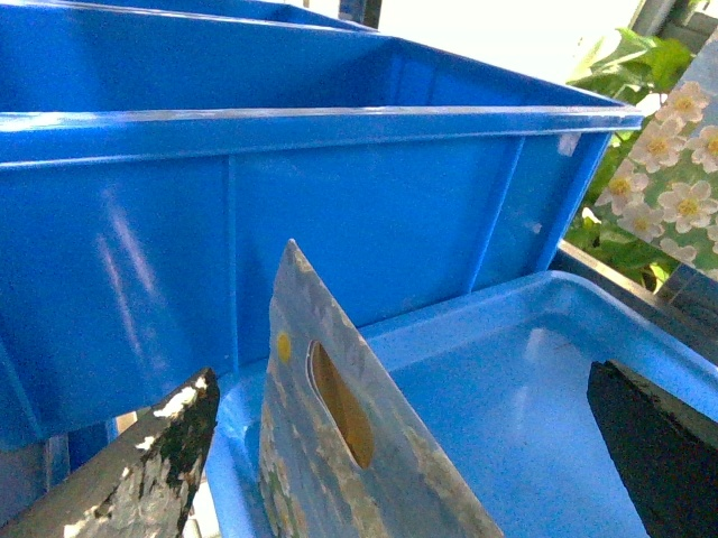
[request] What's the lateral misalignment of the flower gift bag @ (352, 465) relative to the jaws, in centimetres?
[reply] Left by 1.3 centimetres
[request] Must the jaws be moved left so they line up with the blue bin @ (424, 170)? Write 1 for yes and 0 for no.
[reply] 0
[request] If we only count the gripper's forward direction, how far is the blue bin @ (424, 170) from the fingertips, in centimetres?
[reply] 18.9 centimetres
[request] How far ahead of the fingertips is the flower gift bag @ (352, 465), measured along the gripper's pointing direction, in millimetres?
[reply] 9 millimetres
